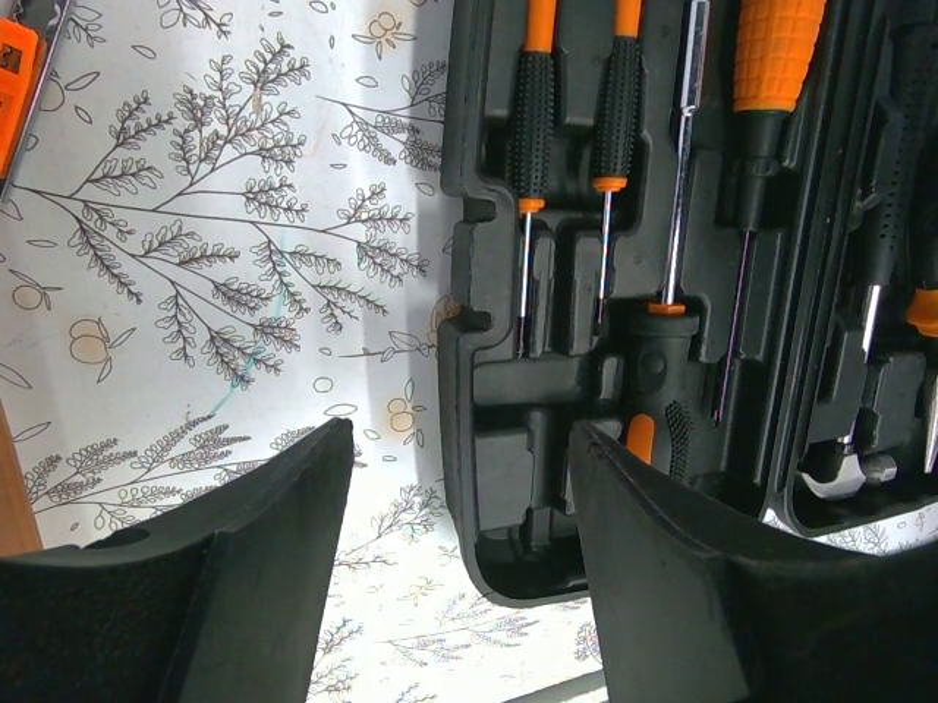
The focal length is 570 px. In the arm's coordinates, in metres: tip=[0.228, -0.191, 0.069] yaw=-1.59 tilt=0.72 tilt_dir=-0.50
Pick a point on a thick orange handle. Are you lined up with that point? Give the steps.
Thick orange handle: pixel (780, 30)
Going straight down, the gripper lands at: (395, 370)
Gap right in the image ~ 0.127 m
Gap up in the image ~ 0.115 m
Image right, in the arm's axes = (cos(yaw), sin(yaw)) = (cos(-1.59), sin(-1.59)) = (-0.019, -1.000)
Image up, in the arm's axes = (-sin(yaw), cos(yaw)) = (1.000, -0.019)
Move = gap right * image right + gap up * image up = 0.127 * (-0.019, -1.000) + 0.115 * (1.000, -0.019) = (0.113, -0.129) m
Goal = tip + move = (0.228, -0.191) + (0.113, -0.129) = (0.341, -0.320) m
Length of the move = sqrt(0.113**2 + (-0.129)**2) = 0.171 m
Lined up (within 0.02 m)? 0.171 >= 0.02, so no
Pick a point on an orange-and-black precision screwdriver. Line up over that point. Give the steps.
Orange-and-black precision screwdriver: pixel (532, 109)
Going straight down, the gripper lands at: (395, 370)
Gap right in the image ~ 0.037 m
Gap up in the image ~ 0.086 m
Image right, in the arm's axes = (cos(yaw), sin(yaw)) = (cos(-1.59), sin(-1.59)) = (-0.019, -1.000)
Image up, in the arm's axes = (-sin(yaw), cos(yaw)) = (1.000, -0.019)
Move = gap right * image right + gap up * image up = 0.037 * (-0.019, -1.000) + 0.086 * (1.000, -0.019) = (0.085, -0.039) m
Goal = tip + move = (0.228, -0.191) + (0.085, -0.039) = (0.313, -0.230) m
Length of the move = sqrt(0.085**2 + (-0.039)**2) = 0.094 m
Lined up already (within 0.02 m)? 0.094 >= 0.02, so no
